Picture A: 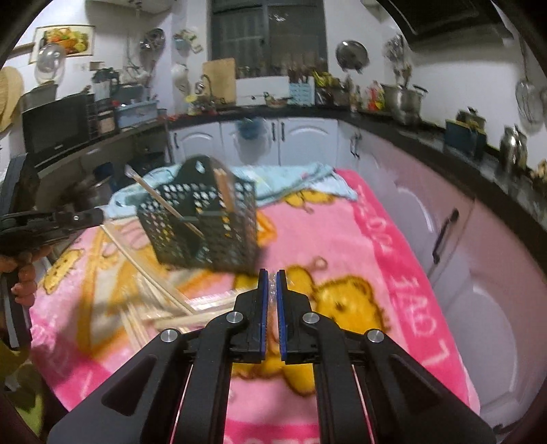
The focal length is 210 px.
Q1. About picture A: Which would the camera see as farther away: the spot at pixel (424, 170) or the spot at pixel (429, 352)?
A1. spot at pixel (424, 170)

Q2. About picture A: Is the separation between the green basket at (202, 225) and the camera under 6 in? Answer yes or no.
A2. no

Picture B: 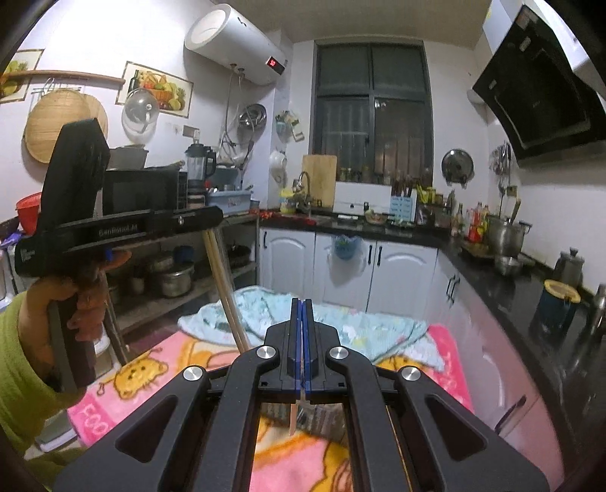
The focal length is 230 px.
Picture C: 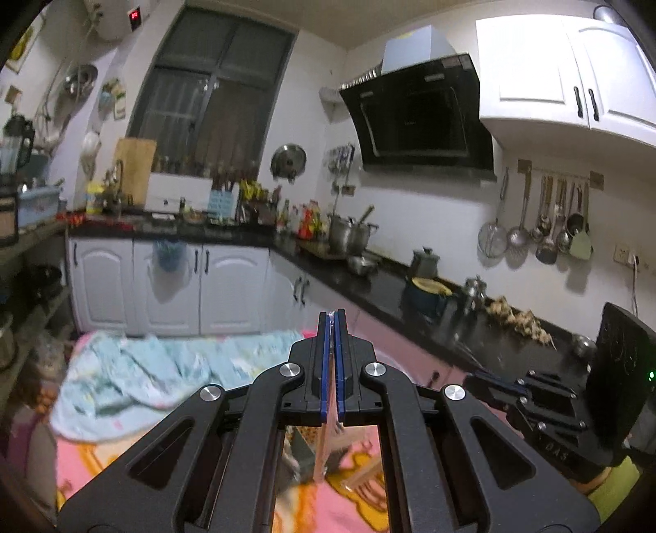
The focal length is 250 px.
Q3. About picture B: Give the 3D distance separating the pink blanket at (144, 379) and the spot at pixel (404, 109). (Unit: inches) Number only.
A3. 96.2

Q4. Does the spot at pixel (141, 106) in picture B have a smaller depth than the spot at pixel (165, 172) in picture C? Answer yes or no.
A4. yes

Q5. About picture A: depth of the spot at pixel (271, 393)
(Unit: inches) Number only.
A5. 6.3

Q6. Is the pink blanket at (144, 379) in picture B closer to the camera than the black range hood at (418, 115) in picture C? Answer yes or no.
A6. yes

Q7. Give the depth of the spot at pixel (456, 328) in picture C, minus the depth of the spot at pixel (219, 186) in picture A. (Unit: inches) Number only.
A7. 18.9

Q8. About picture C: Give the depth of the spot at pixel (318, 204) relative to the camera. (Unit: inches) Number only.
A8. 81.9

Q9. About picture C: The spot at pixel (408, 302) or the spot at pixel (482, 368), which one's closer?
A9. spot at pixel (482, 368)

